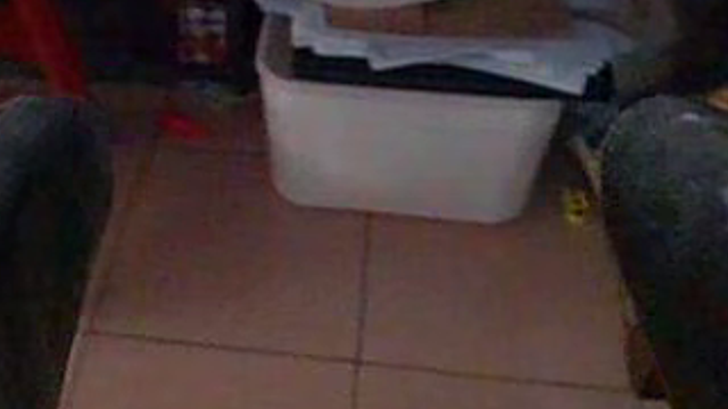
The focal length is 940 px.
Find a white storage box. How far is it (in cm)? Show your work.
Pixel: (365, 148)
Edges: (264, 103), (532, 183)
Apparent span = sqrt((532 - 264)^2 + (183 - 103)^2) = 280 px
Physical span ≈ 29.5 cm
Depth = focal length * physical span / apparent span = 940 * 29.5 / 280 = 99.0 cm
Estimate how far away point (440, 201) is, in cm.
100.5
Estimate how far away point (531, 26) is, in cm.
89.0
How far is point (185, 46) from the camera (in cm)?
116.5
